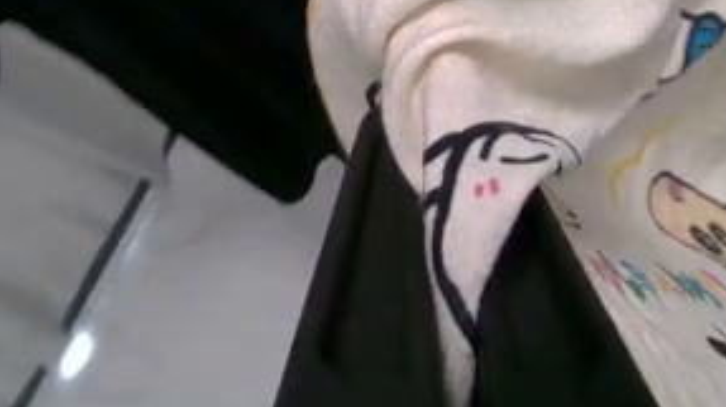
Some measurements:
When you look at this photo, can you tell me which of the two, the spot at pixel (51, 13) or the spot at pixel (244, 299), is positioned farther away from the camera that took it? Tell me briefly.
I think the spot at pixel (244, 299).
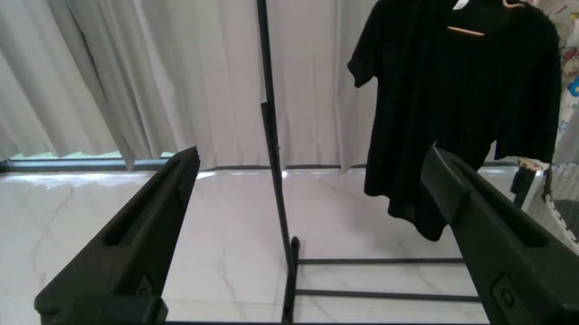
When you look at this photo, can you tell me which of the two, the spot at pixel (398, 244) or the spot at pixel (122, 145), is positioned farther away from the camera that took it? Tell me briefly.
I think the spot at pixel (122, 145).
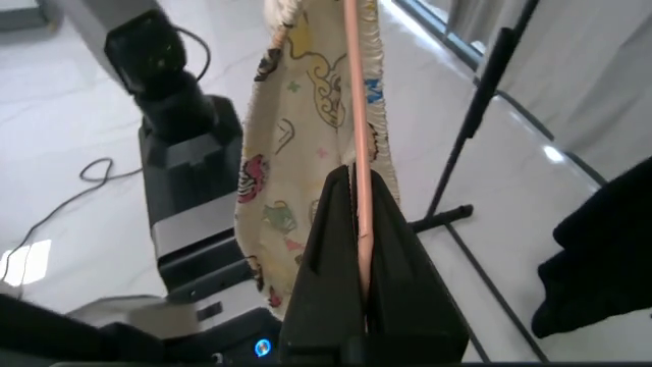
When you look at this photo, can you tell me which of the two, the spot at pixel (215, 24) or the spot at pixel (131, 136), is positioned farther away from the camera that took it? Tell me briefly.
I think the spot at pixel (215, 24).
